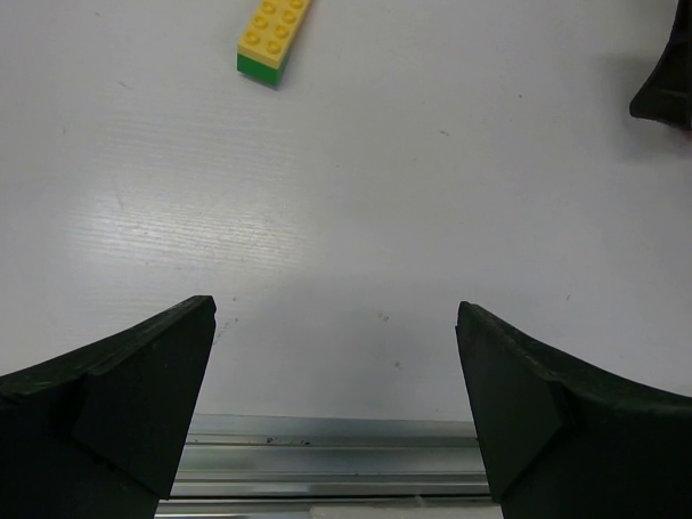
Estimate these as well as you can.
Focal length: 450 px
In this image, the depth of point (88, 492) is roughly 8.1 centimeters.
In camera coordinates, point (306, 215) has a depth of 35.5 centimeters.
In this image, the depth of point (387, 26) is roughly 36.8 centimeters.
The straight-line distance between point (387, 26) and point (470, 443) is 35.6 centimeters.
